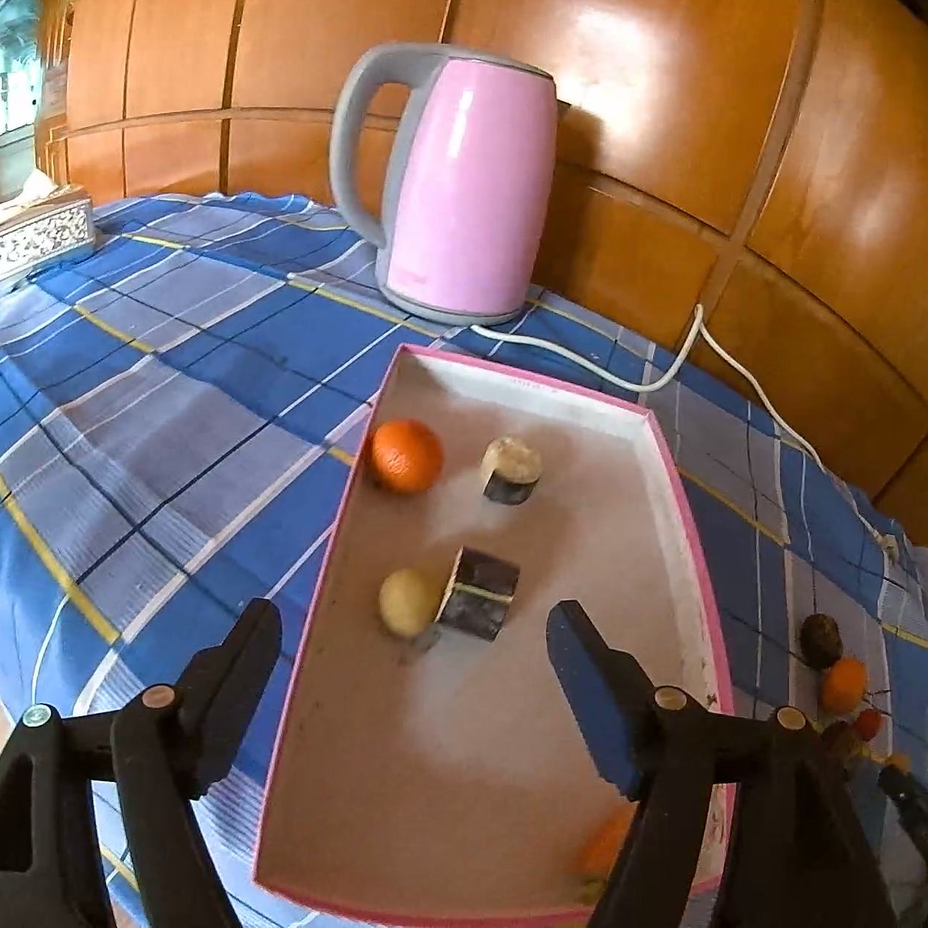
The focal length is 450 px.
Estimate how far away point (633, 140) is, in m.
0.337
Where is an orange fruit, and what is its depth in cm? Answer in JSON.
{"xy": [608, 847], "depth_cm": 11.7}
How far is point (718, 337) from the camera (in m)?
0.421
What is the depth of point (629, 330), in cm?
45.0
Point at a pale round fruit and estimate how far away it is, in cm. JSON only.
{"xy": [407, 600], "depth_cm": 17.6}
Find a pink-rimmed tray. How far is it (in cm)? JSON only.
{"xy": [589, 535], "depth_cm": 24.3}
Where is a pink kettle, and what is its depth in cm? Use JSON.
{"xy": [465, 184], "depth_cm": 29.2}
